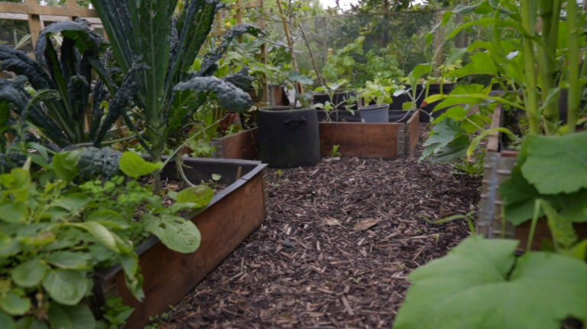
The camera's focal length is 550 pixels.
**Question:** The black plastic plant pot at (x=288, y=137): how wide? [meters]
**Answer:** 0.36

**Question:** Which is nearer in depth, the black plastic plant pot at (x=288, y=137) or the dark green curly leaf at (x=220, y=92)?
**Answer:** dark green curly leaf

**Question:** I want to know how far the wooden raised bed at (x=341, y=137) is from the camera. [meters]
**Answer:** 3.22

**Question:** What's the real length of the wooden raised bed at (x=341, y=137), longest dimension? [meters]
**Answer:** 1.18

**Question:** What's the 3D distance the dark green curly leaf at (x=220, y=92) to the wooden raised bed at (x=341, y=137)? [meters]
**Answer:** 1.55

